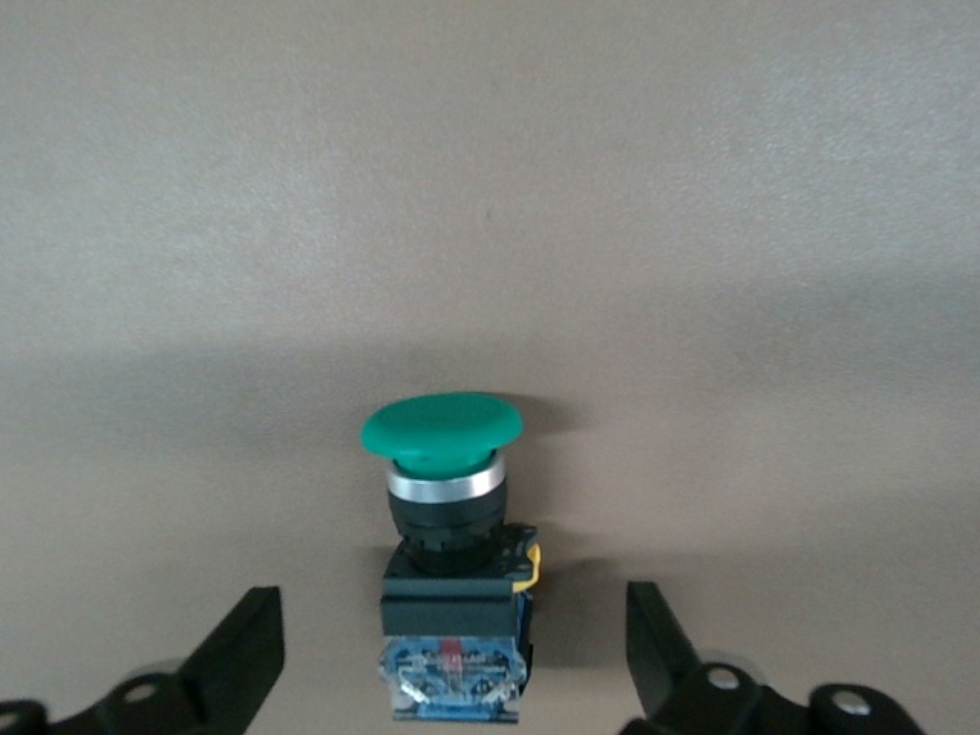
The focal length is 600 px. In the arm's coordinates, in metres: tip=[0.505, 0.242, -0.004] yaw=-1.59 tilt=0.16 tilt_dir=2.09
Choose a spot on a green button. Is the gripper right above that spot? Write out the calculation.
Green button: at (446, 536)
Where the gripper would land: (457, 598)
Gap right in the picture ~ 0.001 m
Gap up in the picture ~ 0.027 m
Picture right, in the arm's axes = (cos(yaw), sin(yaw)) = (cos(-1.59), sin(-1.59)) = (-0.019, -1.000)
Picture up, in the arm's axes = (-sin(yaw), cos(yaw)) = (1.000, -0.019)
Move = gap right * picture right + gap up * picture up = 0.001 * (-0.019, -1.000) + 0.027 * (1.000, -0.019) = (0.027, -0.002) m
New position = tip + move = (0.505, 0.242) + (0.027, -0.002) = (0.532, 0.240) m
Distance to move = sqrt(0.027**2 + (-0.002)**2) = 0.027 m
Lined up (within 0.02 m)? 0.027 >= 0.02, so no
